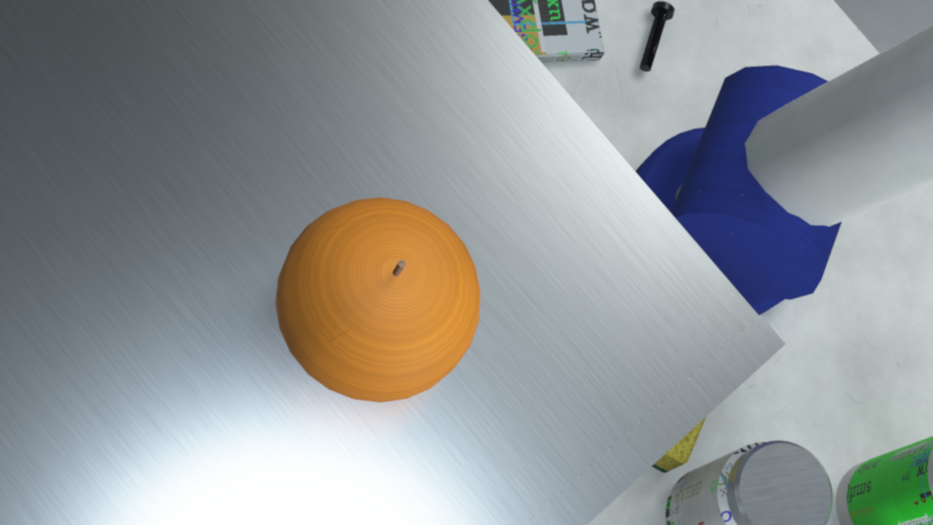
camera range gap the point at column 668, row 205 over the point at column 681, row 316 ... 0.34 m
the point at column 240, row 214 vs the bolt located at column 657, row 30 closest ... the point at column 240, row 214
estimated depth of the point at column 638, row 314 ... 0.59 m
